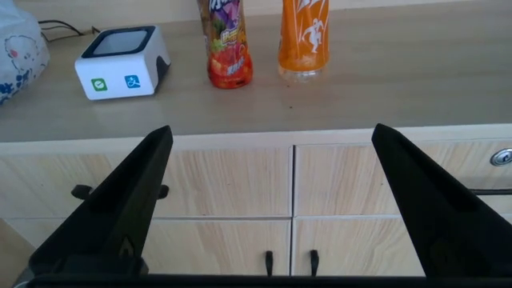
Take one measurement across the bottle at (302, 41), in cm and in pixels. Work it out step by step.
Actual span ≈ 5.9 cm
Endpoints: (281, 41), (328, 41)
Span in the image = 328 − 281 = 47 px
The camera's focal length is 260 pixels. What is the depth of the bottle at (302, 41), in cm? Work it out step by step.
Distance from the camera = focal length × actual span ÷ span in the image = 260 × 5.9 ÷ 47 = 32.6 cm
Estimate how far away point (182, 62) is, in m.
0.435
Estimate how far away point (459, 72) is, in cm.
34.7
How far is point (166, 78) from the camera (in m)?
0.390
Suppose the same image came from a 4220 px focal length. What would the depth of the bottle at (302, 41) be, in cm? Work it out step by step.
Distance from the camera = focal length × actual span ÷ span in the image = 4220 × 5.9 ÷ 47 = 529.7 cm
